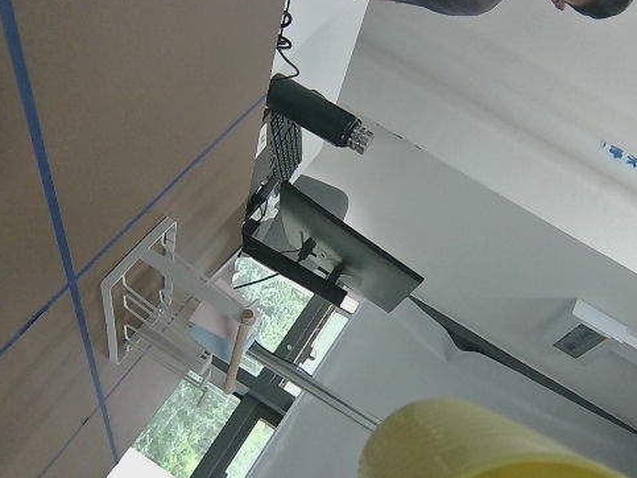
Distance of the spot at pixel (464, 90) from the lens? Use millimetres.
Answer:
2648
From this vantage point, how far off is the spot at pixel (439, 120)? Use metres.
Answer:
2.605
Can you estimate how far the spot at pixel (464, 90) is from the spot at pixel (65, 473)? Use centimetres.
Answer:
220.0
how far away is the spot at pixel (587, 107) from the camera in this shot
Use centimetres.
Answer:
277.2
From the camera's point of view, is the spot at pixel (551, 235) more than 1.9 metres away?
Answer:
Yes
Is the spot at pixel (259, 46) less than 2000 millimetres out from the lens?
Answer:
Yes
